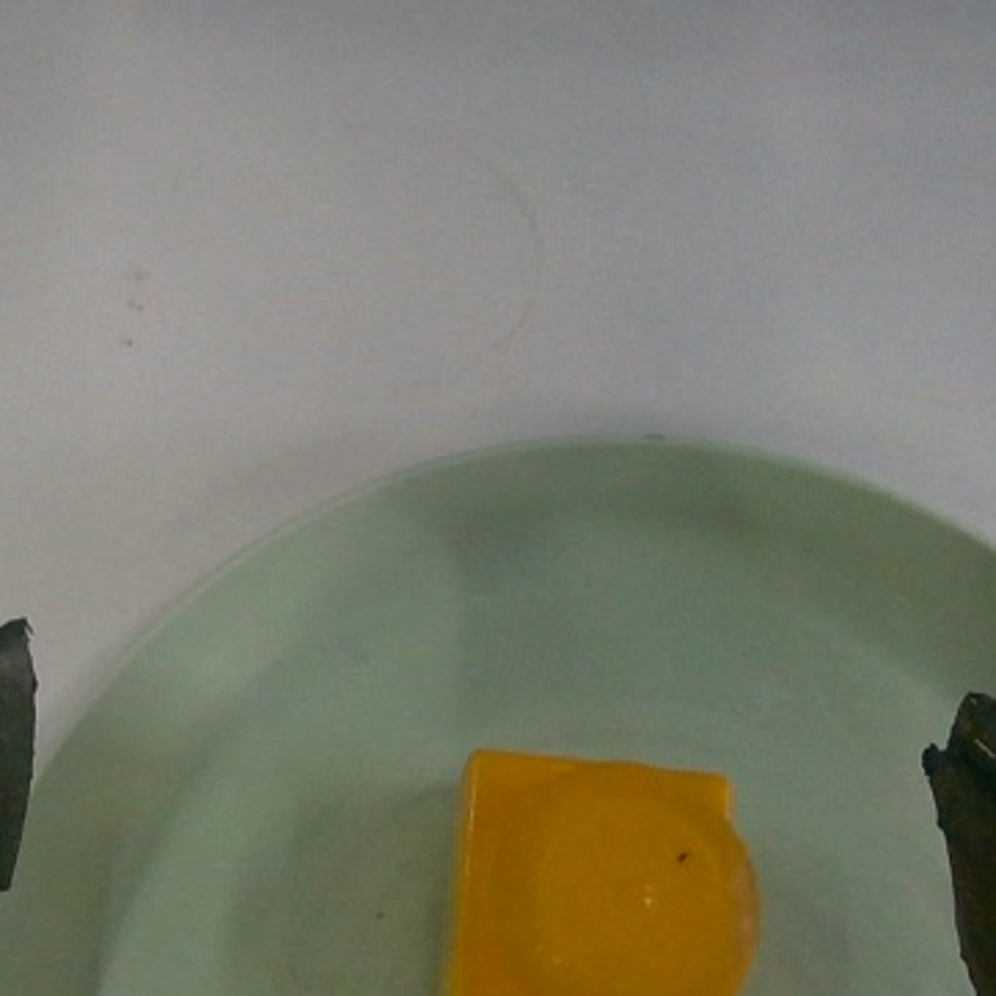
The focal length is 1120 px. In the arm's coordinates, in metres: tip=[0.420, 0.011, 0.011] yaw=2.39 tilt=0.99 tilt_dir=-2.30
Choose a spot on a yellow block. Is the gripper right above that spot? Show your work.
Yellow block: pixel (598, 978)
Spot straight below the gripper: (458, 859)
Error right in the image ~ 0.011 m
Error up in the image ~ -0.018 m
Image right, in the arm's axes = (cos(yaw), sin(yaw)) = (cos(2.39), sin(2.39)) = (-0.731, 0.683)
Image up, in the arm's axes = (-sin(yaw), cos(yaw)) = (-0.683, -0.731)
Move = error right * image right + error up * image up = 0.011 * (-0.731, 0.683) + (-0.018) * (-0.683, -0.731) = (0.004, 0.021) m
Target = tip + move = (0.420, 0.011) + (0.004, 0.021) = (0.424, 0.032) m
Distance to move = sqrt(0.004**2 + 0.021**2) = 0.021 m
Lined up (within 0.02 m)? 0.021 >= 0.02, so no
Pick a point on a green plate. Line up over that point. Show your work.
Green plate: pixel (273, 730)
Spot straight below the gripper: (458, 859)
Error right in the image ~ -0.026 m
Error up in the image ~ 0.019 m
Image right, in the arm's axes = (cos(yaw), sin(yaw)) = (cos(2.39), sin(2.39)) = (-0.731, 0.683)
Image up, in the arm's axes = (-sin(yaw), cos(yaw)) = (-0.683, -0.731)
Move = error right * image right + error up * image up = -0.026 * (-0.731, 0.683) + 0.019 * (-0.683, -0.731) = (0.006, -0.032) m
Target = tip + move = (0.420, 0.011) + (0.006, -0.032) = (0.426, -0.021) m
Distance to move = sqrt(0.006**2 + (-0.032)**2) = 0.033 m
Lined up before moving (within 0.02 m)? 0.033 >= 0.02, so no
